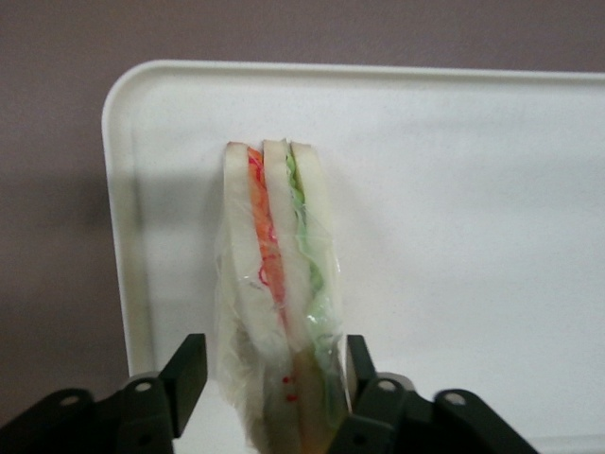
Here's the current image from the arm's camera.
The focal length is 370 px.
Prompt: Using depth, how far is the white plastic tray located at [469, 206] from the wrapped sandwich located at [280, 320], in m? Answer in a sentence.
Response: Between the white plastic tray located at [469, 206] and the wrapped sandwich located at [280, 320], the distance is 0.145 meters.

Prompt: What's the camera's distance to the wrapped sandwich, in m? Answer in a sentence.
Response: The wrapped sandwich is at a depth of 0.140 meters.

